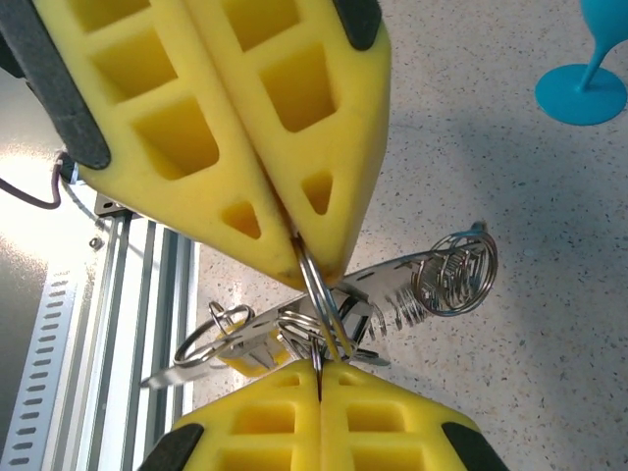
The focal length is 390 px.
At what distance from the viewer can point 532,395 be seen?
10.18 inches

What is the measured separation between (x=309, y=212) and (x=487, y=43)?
439mm

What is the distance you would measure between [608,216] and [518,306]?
0.351ft

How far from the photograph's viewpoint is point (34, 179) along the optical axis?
0.458m

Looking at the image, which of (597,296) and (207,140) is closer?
(207,140)

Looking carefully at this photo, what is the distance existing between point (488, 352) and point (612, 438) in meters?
0.084

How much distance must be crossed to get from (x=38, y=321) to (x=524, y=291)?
1.422 feet

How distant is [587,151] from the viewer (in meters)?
0.329

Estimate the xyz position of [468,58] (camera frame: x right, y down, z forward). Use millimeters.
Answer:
(162, -192, 403)

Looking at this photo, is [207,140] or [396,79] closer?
[207,140]

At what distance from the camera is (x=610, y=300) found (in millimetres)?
275

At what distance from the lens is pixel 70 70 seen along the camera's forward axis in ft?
0.192

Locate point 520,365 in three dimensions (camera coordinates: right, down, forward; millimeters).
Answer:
(144, 89, 268)

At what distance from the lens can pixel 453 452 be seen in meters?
0.055

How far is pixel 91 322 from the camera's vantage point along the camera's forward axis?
1.159 ft

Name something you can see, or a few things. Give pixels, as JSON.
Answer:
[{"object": "keyring", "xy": [316, 289]}, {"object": "silvery coil", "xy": [446, 273]}, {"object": "keys", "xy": [294, 335]}]

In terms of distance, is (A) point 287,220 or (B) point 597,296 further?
(B) point 597,296

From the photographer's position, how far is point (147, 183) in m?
0.062
